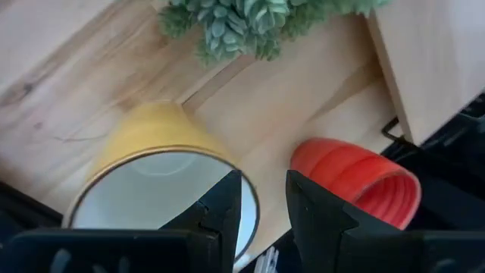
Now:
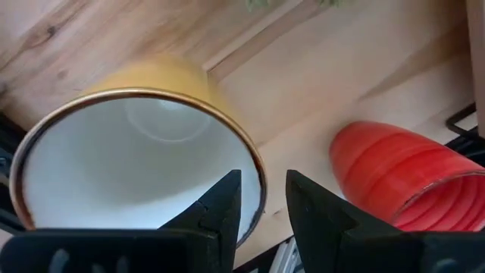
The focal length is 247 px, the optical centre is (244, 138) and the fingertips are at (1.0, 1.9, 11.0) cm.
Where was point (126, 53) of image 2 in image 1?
[102, 99]
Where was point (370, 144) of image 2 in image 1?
[321, 157]
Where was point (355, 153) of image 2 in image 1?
[311, 165]
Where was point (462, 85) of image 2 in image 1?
[387, 101]
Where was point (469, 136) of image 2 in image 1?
[400, 141]
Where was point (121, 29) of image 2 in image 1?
[95, 80]
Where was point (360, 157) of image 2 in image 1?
[314, 168]
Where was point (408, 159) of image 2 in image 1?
[350, 167]
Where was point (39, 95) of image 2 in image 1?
[17, 145]
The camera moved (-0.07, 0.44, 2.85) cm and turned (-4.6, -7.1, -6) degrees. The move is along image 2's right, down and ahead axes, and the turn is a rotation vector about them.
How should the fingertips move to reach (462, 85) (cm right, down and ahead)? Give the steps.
Same point in image 1: (387, 101)
Lens distortion: small, but the parallax is too slight for a reliable depth
Depth by eye ≈ 24.0 cm
Right of the camera ≈ 21.6 cm
Down from the camera ≈ -5.3 cm
Offset = (right, down, depth) - fingertips = (21.6, -5.3, 24.0) - (1.0, 1.9, 11.0) = (20.6, -7.2, 13.0) cm
Between the fingers? no
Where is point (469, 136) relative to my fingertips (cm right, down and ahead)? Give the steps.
Same point in image 1: (400, 141)
Lens distortion: small
With the camera's turn undone = (400, 141) rotated by (4.6, 7.1, 6) degrees = (446, 140)
Parallax in x = 446 - 469 = -23 px
Pixels from centre = 446 - 244 = 202 px
Depth = (focal length × move right - pixels from centre × move ahead) / parallax = (247 × (-0.07) - 202 × 2.85) / (-23) = (-17.29 - 575.7) / (-23) = -592.99 / (-23) = 25.8 cm
Right of the camera ≈ 23.9 cm
Down from the camera ≈ -0.3 cm
Offset = (right, down, depth) - fingertips = (23.9, -0.3, 25.8) - (1.0, 1.9, 11.0) = (22.9, -2.2, 14.8) cm
Between the fingers? no
